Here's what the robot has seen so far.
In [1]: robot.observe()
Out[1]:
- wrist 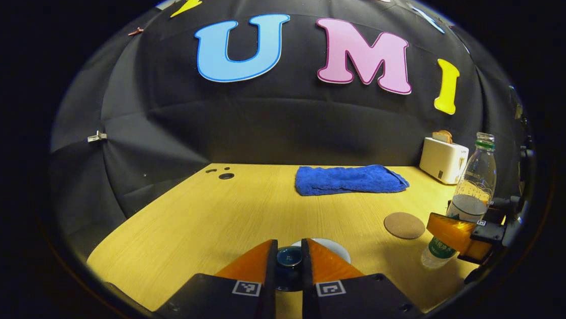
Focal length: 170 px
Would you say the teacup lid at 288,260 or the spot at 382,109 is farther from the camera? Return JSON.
{"result": "spot at 382,109"}

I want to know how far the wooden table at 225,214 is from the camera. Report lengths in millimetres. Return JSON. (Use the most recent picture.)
{"result_mm": 311}

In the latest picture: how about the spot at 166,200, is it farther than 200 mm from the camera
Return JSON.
{"result": true}

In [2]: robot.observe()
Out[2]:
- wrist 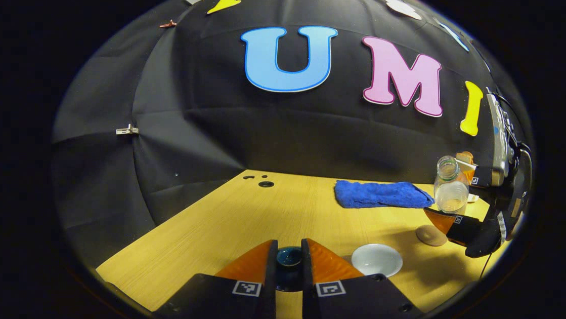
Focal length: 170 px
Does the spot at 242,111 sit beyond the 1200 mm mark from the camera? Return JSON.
{"result": false}

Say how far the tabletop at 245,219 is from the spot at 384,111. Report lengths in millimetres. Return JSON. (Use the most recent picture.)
{"result_mm": 557}

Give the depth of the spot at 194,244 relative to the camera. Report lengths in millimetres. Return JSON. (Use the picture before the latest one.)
{"result_mm": 209}

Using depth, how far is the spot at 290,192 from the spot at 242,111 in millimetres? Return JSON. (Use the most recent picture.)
{"result_mm": 365}

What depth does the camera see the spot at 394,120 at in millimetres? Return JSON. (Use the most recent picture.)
{"result_mm": 445}

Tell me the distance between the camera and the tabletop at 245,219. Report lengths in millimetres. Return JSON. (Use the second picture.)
{"result_mm": 335}

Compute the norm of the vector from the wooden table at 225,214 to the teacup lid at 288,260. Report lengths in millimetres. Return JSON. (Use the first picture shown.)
{"result_mm": 243}

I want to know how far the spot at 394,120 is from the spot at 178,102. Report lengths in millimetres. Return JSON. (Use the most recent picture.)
{"result_mm": 843}

